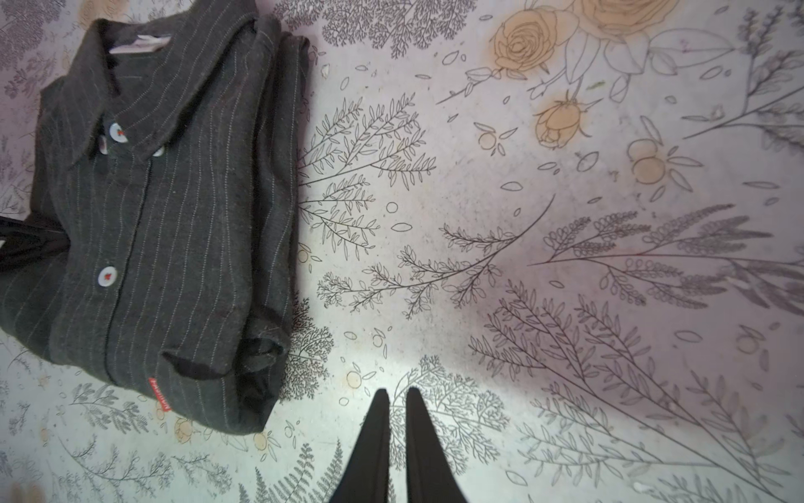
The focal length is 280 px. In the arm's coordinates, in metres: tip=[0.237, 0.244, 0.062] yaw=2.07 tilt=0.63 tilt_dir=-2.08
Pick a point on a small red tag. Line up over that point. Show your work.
Small red tag: at (152, 379)
Spot straight below the gripper: (432, 357)
Gap right in the image ≈ -0.149 m
Gap up in the image ≈ -0.016 m
Image right, in the arm's axes = (cos(yaw), sin(yaw)) = (cos(2.07), sin(2.07)) = (-0.479, 0.878)
Image up, in the arm's axes = (-sin(yaw), cos(yaw)) = (-0.878, -0.479)
Move = gap right · image right + gap up · image up = -0.149 · (-0.479, 0.878) + (-0.016) · (-0.878, -0.479) = (0.085, -0.123) m
Target = tip + move = (0.237, 0.244) + (0.085, -0.123) = (0.322, 0.121) m
Length of the move = √(0.085² + (-0.123)²) = 0.150 m
Already lined up (within 0.02 m)? 0.150 ≥ 0.02, so no
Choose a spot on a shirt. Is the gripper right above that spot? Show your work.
Shirt: at (157, 301)
Spot straight below the gripper: (432, 357)
Gap right in the image ≈ -0.160 m
Gap up in the image ≈ 0.024 m
Image right, in the arm's axes = (cos(yaw), sin(yaw)) = (cos(2.07), sin(2.07)) = (-0.479, 0.878)
Image up, in the arm's axes = (-sin(yaw), cos(yaw)) = (-0.878, -0.479)
Move = gap right · image right + gap up · image up = -0.160 · (-0.479, 0.878) + 0.024 · (-0.878, -0.479) = (0.056, -0.152) m
Target = tip + move = (0.237, 0.244) + (0.056, -0.152) = (0.293, 0.092) m
Length of the move = √(0.056² + (-0.152)²) = 0.162 m
Lined up (within 0.02 m)? 0.162 ≥ 0.02, so no
